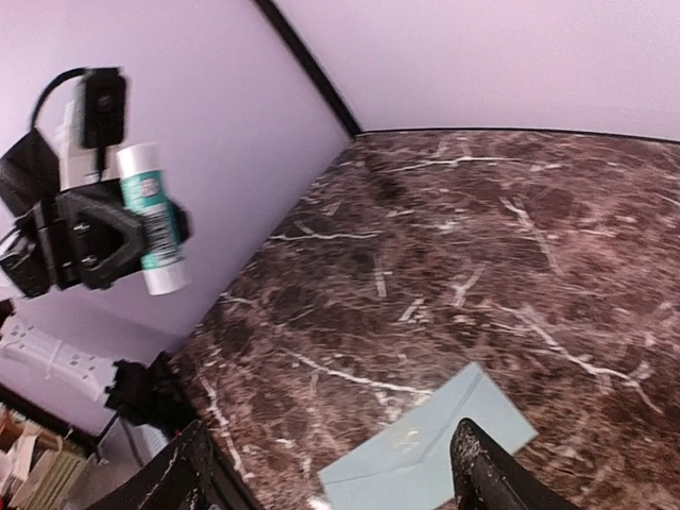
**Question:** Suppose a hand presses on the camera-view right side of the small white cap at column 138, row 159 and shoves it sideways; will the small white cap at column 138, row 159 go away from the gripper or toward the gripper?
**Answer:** away from the gripper

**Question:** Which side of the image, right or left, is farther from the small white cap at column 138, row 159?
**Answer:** right

